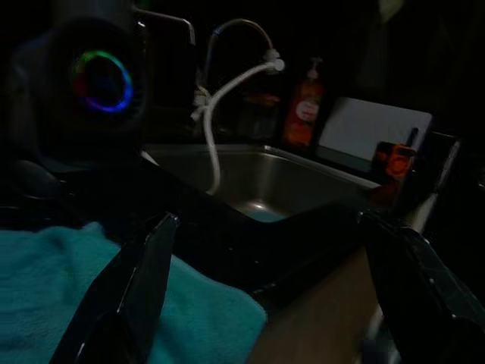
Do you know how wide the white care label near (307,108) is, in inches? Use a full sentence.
In reality, the white care label near (307,108) is 2.6 in wide.
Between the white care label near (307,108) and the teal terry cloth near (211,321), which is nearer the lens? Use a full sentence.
In the comparison between the teal terry cloth near (211,321) and the white care label near (307,108), the closer to the camera is the teal terry cloth.
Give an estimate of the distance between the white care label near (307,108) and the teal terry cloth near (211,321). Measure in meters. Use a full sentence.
Taking depth into account, the white care label near (307,108) and the teal terry cloth near (211,321) are 0.837 m apart.
